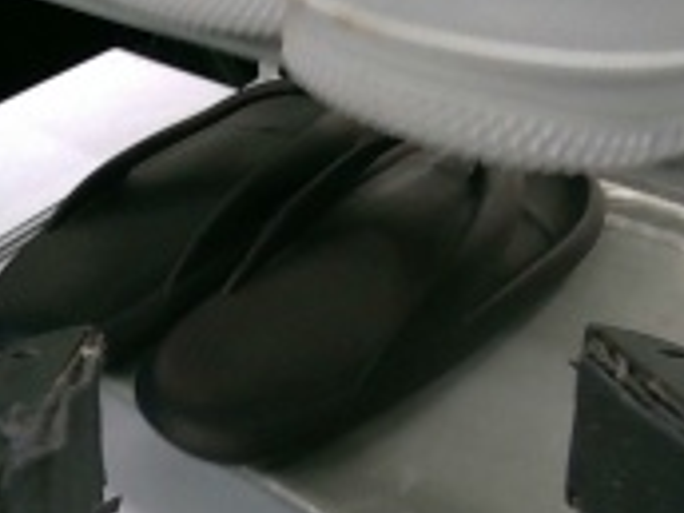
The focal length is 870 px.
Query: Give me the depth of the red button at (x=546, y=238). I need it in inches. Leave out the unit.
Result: red button not found
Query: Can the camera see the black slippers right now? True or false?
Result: true
